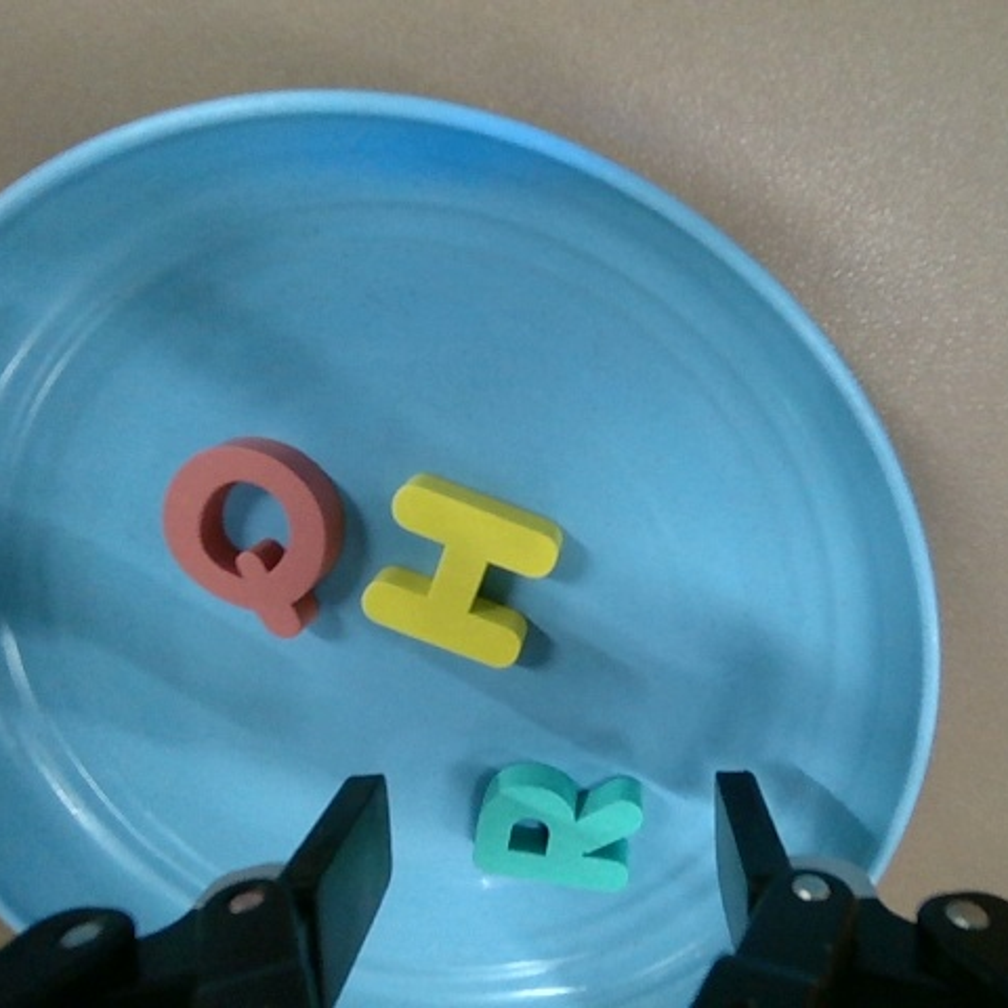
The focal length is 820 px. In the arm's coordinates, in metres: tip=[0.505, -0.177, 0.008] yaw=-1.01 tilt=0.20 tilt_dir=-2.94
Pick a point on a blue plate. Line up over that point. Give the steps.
Blue plate: at (387, 284)
Spot straight below the gripper: (552, 798)
Gap right in the picture ≈ -0.027 m
Gap up in the picture ≈ 0.101 m
Picture right, in the arm's axes = (cos(yaw), sin(yaw)) = (cos(-1.01), sin(-1.01)) = (0.532, -0.847)
Picture up, in the arm's axes = (-sin(yaw), cos(yaw)) = (0.847, 0.532)
Move = gap right · picture right + gap up · picture up = -0.027 · (0.532, -0.847) + 0.101 · (0.847, 0.532) = (0.071, 0.077) m
Target = tip + move = (0.505, -0.177) + (0.071, 0.077) = (0.576, -0.100) m
Distance to move = √(0.071² + 0.077²) = 0.105 m
Already lined up (within 0.02 m)? 0.105 ≥ 0.02, so no
